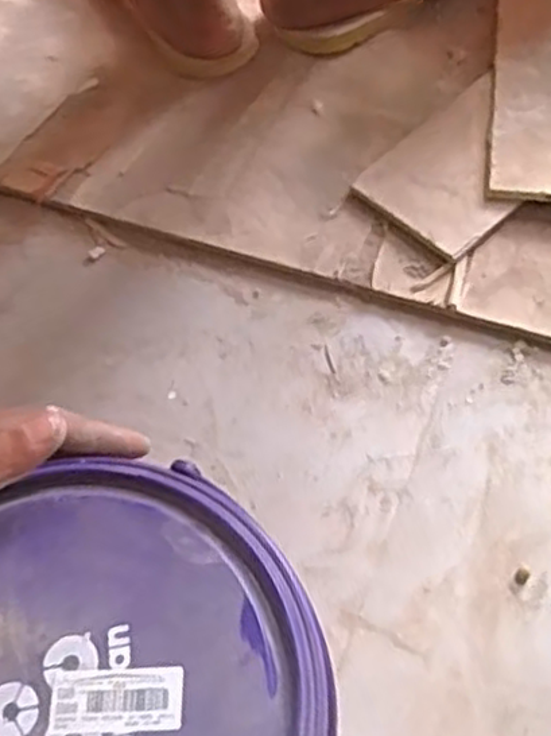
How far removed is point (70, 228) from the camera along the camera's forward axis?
0.655m

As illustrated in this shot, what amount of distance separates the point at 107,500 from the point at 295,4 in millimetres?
525

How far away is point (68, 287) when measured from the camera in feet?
2.061

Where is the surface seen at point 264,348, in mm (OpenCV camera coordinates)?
(-7, -14, 593)

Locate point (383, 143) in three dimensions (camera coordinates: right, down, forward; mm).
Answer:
(84, -175, 671)

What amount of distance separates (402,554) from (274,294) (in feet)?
0.676

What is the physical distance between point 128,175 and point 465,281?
0.888ft

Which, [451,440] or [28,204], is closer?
[451,440]

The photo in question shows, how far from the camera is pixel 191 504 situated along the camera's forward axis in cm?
33.6

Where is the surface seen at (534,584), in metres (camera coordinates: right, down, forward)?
(0.148, 0.123, 0.496)

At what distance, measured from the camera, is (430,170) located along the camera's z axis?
2.107 feet

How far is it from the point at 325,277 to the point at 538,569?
0.242 m

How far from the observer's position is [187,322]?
60.6 cm

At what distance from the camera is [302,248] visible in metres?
0.623

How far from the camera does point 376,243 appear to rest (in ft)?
2.034

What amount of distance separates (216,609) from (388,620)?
0.208 meters

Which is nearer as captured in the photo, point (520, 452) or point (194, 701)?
point (194, 701)

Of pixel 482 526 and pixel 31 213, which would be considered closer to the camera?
pixel 482 526

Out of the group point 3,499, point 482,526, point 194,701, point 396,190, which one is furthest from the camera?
point 396,190

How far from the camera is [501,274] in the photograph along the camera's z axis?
60.0cm

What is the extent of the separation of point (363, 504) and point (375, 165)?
26.8cm

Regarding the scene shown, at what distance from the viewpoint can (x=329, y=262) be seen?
0.616 metres

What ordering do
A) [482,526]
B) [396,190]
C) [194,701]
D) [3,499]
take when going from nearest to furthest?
[194,701] < [3,499] < [482,526] < [396,190]
